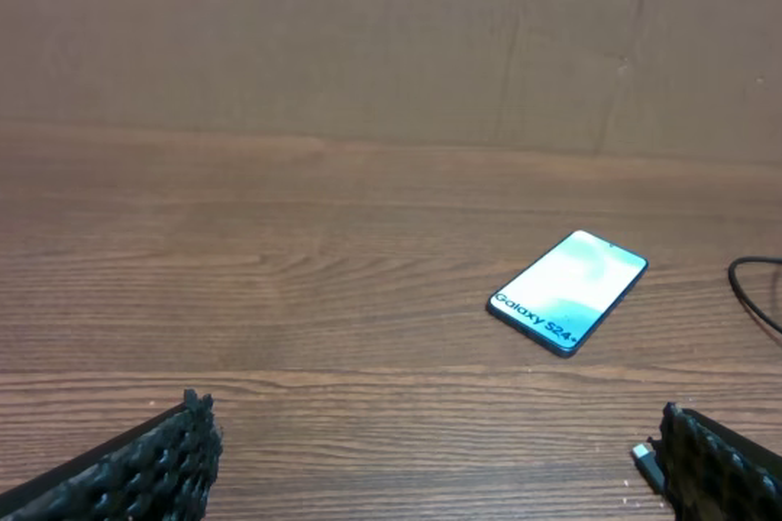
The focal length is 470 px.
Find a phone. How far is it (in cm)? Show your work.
Pixel: (555, 303)
Opposite edges: (537, 260), (604, 318)
Size in the image = √((604 - 537)² + (318 - 260)²) = 89 px
Real size ≈ 7.6 cm
Distance from the camera = focal length × real size / size in the image = 470 × 7.6 / 89 = 40.1 cm
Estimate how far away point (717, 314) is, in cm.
38.8
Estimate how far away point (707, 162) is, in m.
0.661
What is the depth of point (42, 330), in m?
0.306
